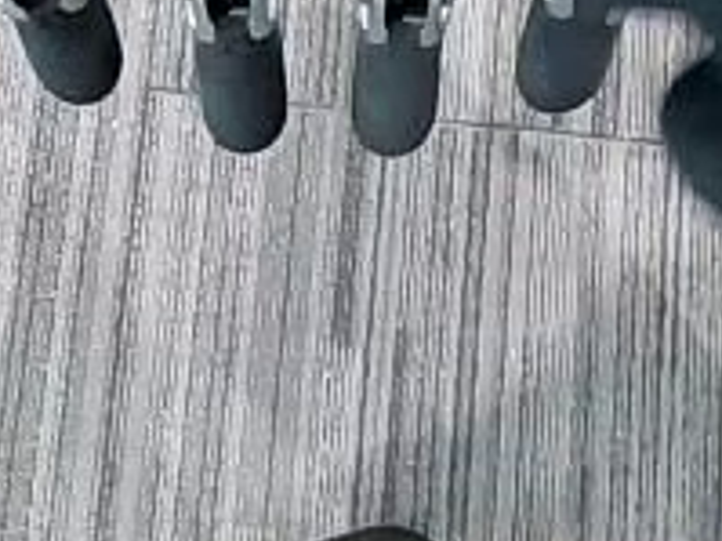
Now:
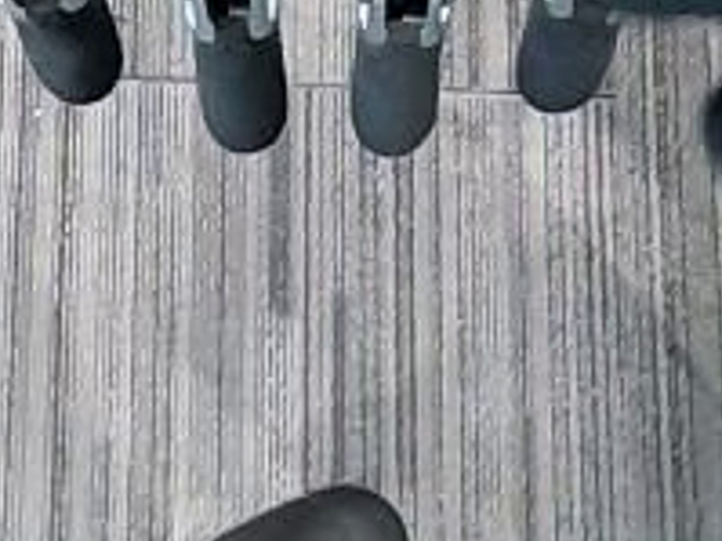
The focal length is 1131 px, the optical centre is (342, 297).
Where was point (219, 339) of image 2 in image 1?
[277, 366]
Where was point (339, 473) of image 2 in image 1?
[388, 513]
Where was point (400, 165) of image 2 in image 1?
[474, 200]
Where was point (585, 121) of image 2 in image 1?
[662, 170]
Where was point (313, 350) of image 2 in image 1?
[372, 384]
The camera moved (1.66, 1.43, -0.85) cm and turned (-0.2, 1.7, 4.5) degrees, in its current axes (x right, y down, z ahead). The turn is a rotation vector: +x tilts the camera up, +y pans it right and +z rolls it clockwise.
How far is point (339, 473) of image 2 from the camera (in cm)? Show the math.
In image 1: (388, 513)
Lens distortion: small
Corrected for the turn = (388, 513) rotated by (0.2, -1.7, -4.5) degrees = (371, 506)
Shift in y = 506 - 473 = 33 px
Pixels from centre = 506 - 297 = 209 px
Depth = (focal length * move down - pixels from centre * move ahead) / shift = (1131 * 1.43 - 209 * (-0.85)) / 33 = (1617.33 - (-177.65)) / 33 = 1794.98 / 33 = 54.4 cm
